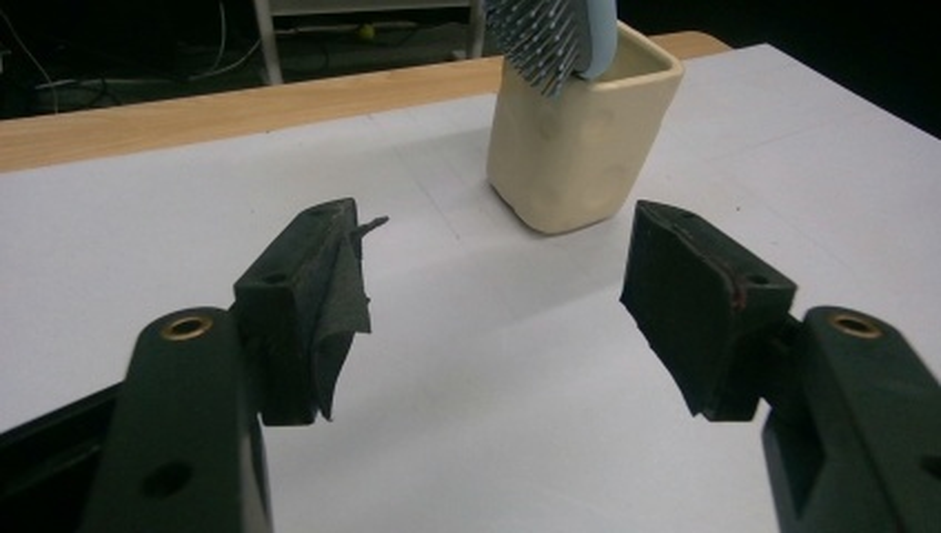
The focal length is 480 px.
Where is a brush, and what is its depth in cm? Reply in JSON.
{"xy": [558, 34], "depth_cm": 19.6}
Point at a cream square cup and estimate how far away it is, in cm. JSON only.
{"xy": [573, 138], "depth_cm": 25.6}
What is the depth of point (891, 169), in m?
0.442
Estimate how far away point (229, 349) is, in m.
0.068
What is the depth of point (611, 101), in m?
0.244
